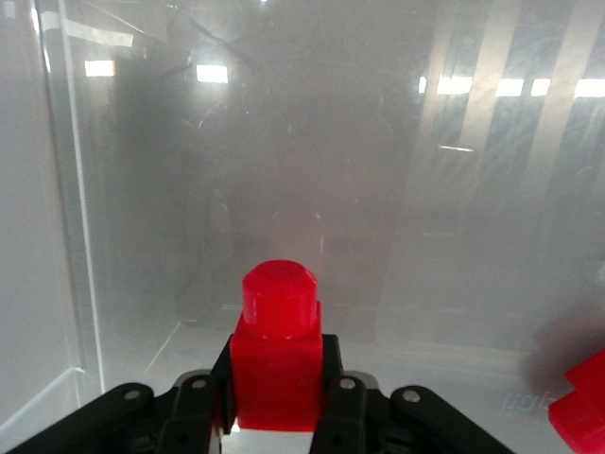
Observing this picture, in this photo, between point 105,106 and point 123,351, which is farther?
point 123,351

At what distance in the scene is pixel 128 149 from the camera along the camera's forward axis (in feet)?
0.526

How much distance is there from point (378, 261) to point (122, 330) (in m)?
0.138

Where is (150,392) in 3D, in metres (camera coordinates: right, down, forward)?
(-0.048, 0.050, 0.112)

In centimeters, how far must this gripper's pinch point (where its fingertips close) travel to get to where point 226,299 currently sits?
4.4

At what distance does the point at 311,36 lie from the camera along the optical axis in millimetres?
140

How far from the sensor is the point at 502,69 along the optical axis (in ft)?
0.458

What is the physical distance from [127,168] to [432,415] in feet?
0.501

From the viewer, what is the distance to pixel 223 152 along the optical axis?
158 millimetres

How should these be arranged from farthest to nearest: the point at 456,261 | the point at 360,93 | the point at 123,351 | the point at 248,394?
the point at 123,351
the point at 456,261
the point at 360,93
the point at 248,394

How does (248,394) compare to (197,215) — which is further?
(197,215)

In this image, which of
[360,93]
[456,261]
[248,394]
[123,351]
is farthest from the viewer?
[123,351]

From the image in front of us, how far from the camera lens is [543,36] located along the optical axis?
0.135 meters

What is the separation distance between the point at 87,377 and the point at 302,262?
14.4 centimetres

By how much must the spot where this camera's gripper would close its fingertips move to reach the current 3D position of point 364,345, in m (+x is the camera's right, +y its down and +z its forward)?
(0.040, -0.004, 0.021)

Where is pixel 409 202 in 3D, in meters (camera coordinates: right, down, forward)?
(0.045, -0.012, 0.160)

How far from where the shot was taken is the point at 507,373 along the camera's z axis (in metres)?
0.186

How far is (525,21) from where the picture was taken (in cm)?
13.3

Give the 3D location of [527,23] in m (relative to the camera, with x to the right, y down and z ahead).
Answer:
(0.082, -0.076, 0.134)

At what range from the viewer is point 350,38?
13.9cm

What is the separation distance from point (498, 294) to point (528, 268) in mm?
18

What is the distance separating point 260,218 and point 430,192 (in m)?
0.076

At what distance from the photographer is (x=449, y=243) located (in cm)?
16.5

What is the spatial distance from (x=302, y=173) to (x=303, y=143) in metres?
0.013

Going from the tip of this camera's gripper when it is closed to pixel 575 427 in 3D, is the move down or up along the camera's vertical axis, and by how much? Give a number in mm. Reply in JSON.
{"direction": "down", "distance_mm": 28}

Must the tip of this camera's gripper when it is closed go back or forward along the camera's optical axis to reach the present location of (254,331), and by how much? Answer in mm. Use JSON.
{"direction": "back", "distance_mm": 37}
